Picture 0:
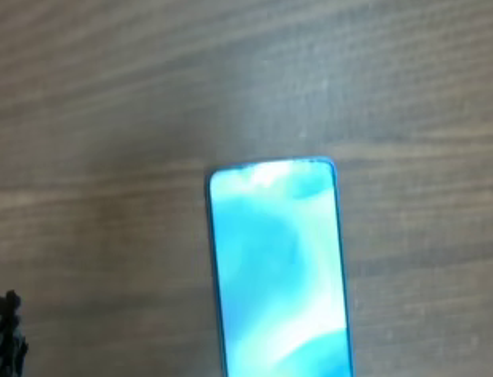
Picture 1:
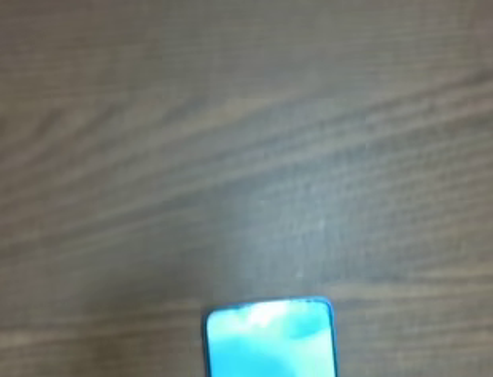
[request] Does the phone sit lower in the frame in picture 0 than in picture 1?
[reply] no
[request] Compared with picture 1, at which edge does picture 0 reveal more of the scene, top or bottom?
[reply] bottom
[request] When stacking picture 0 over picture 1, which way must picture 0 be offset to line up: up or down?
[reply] down
